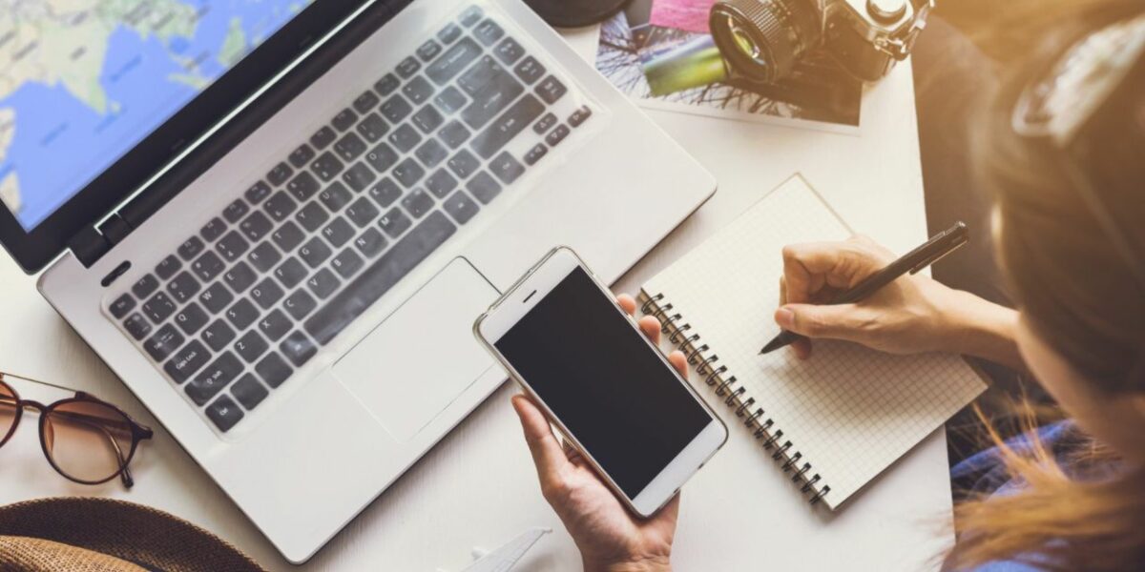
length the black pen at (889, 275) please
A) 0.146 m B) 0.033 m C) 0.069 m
A)

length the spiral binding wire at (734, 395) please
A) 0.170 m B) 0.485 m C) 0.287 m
A)

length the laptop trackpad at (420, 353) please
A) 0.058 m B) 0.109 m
B)

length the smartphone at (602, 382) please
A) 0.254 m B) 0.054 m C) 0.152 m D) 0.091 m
C)

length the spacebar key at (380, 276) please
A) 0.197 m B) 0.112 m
B)

